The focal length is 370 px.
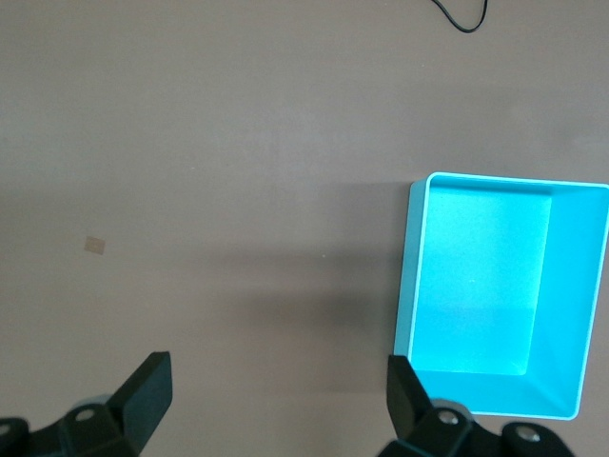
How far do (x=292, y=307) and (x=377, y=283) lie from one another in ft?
0.449

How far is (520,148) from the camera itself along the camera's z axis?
0.551 m

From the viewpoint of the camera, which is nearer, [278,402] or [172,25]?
[172,25]

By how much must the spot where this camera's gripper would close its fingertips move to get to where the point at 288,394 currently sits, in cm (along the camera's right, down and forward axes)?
(-1.8, 20.4, 42.5)

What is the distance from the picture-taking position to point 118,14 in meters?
0.526

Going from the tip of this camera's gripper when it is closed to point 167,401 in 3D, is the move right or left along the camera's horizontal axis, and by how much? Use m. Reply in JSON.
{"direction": "left", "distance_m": 0.044}

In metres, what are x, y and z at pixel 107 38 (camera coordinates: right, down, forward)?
(-0.290, -0.278, 0.529)

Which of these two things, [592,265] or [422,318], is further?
[422,318]

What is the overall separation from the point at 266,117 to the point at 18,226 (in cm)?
41.3

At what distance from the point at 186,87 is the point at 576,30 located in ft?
1.893

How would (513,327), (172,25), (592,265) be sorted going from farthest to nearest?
(513,327) → (172,25) → (592,265)

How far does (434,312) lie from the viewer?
22.70 inches

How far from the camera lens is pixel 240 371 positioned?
1.916 feet

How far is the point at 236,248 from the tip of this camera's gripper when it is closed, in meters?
0.412

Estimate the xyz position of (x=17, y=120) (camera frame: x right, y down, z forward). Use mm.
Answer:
(-428, -162, 540)

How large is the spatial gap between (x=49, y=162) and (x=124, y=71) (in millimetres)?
177

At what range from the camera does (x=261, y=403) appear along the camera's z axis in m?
0.590

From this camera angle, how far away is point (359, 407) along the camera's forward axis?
0.592 m

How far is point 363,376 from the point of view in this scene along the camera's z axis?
0.587 meters

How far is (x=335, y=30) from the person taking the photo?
20.92 inches

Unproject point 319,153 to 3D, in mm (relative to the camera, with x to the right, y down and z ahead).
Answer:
(18, -114, 549)

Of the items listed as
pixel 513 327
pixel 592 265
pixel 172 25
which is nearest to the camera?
pixel 592 265

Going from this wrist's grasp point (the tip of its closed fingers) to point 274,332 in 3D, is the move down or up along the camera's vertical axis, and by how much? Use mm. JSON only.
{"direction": "down", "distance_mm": 101}

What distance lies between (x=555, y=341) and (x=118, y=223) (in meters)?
0.674

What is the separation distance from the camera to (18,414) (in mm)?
586

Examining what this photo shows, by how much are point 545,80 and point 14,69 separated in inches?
30.74
